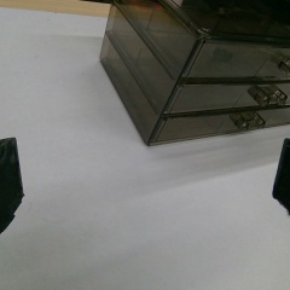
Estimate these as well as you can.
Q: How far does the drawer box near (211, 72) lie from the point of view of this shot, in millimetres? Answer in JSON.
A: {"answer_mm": 194}
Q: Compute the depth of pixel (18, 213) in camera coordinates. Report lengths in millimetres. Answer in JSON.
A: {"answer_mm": 160}
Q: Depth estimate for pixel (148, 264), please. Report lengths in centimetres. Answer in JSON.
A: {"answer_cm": 16.7}
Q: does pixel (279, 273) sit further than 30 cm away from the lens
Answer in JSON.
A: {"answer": false}
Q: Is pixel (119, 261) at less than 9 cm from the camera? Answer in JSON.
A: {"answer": false}
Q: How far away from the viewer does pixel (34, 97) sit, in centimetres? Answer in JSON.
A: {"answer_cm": 22.9}
